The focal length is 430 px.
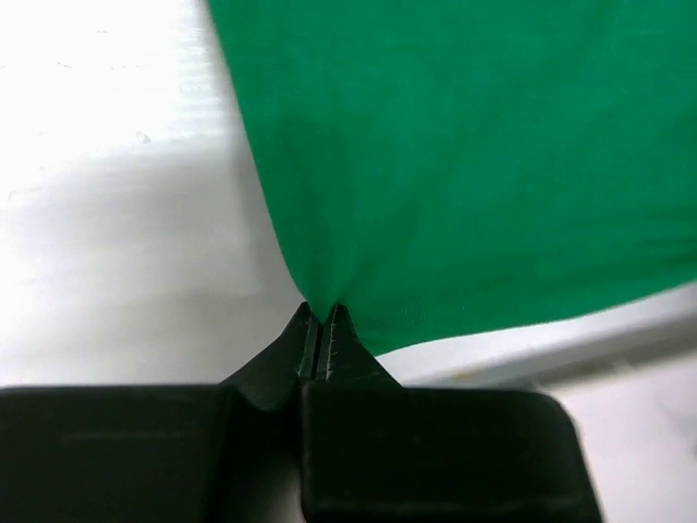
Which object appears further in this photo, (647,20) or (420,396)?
(647,20)

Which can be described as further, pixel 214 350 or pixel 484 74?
pixel 214 350

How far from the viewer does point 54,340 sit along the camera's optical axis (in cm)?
16.2

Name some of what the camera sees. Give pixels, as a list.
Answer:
- pinched cloth (322,294)

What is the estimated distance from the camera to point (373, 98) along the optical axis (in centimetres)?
14.7

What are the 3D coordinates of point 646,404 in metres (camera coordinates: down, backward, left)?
(0.096, -0.292, -0.211)

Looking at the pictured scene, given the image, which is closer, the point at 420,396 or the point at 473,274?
the point at 420,396

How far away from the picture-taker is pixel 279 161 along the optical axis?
0.496 feet

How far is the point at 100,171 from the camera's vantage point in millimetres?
139

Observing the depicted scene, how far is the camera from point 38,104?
126 mm

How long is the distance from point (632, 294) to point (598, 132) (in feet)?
0.33

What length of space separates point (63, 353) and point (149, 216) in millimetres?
68

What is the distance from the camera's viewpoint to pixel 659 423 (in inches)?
12.09

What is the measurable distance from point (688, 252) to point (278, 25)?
0.730ft

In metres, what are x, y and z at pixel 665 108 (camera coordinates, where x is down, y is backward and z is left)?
(-0.066, -0.176, -0.136)

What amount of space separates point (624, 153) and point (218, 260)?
0.18 meters

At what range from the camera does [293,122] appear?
146mm

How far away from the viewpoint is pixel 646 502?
36.8 centimetres
